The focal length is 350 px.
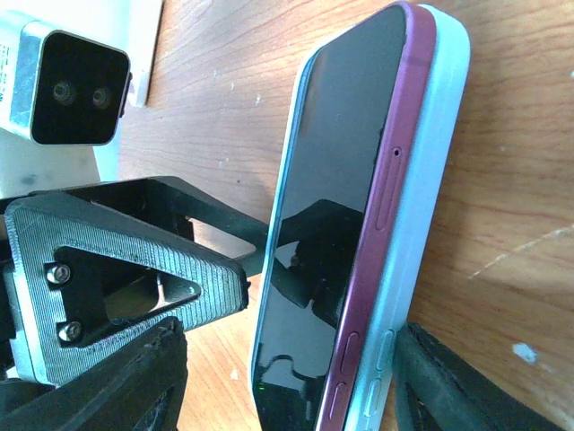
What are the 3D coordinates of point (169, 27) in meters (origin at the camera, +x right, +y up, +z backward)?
(-0.109, 0.174, -0.326)

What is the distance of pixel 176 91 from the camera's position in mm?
304

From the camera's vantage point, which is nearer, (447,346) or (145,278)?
(447,346)

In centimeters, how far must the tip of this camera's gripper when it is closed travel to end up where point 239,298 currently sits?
2.7

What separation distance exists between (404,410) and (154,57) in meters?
0.39

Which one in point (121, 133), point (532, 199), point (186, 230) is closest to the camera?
point (532, 199)

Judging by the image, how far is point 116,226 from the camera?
11.5 centimetres

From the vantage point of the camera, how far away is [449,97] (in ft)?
0.27

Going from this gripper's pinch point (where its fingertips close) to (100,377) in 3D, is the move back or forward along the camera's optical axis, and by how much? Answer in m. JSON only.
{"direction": "back", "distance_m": 0.035}

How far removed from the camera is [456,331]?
0.317ft

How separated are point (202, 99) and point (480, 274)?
22.1 centimetres

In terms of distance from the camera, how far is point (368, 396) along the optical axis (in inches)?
3.81

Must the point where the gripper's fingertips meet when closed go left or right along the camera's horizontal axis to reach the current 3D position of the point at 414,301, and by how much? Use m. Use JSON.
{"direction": "right", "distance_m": 0.038}

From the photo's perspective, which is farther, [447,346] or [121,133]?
[121,133]

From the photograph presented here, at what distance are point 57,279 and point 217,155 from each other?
0.434 feet

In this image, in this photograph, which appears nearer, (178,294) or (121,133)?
(178,294)

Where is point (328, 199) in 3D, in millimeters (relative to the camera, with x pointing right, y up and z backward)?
(13, 4, -107)

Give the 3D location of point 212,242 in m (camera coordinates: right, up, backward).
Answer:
(-0.050, -0.019, -0.234)

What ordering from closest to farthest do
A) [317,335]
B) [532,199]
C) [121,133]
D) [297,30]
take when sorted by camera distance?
[532,199] < [317,335] < [297,30] < [121,133]

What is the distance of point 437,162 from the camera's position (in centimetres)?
8.6

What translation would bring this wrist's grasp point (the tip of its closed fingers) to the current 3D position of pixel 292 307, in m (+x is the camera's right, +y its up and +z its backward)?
(0.001, 0.000, -0.026)

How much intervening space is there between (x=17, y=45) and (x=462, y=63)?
14.7cm

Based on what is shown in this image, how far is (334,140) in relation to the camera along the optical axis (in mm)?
107

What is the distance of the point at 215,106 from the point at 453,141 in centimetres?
17.3

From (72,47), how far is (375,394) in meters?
0.16

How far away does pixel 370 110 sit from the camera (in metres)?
0.09

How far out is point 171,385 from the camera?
0.278 ft
